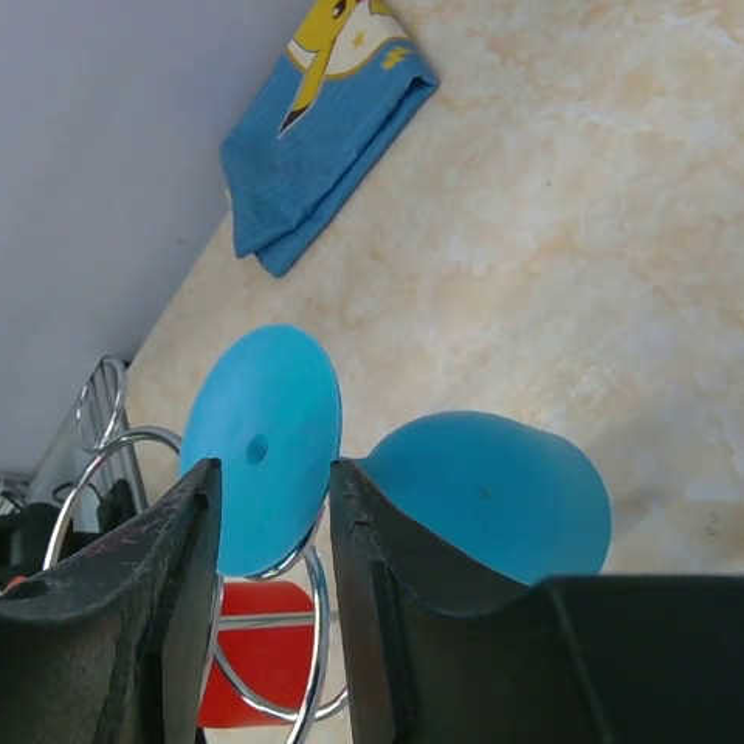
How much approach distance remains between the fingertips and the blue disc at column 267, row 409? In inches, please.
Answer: 1.1
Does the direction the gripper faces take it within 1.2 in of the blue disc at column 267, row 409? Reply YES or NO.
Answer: YES
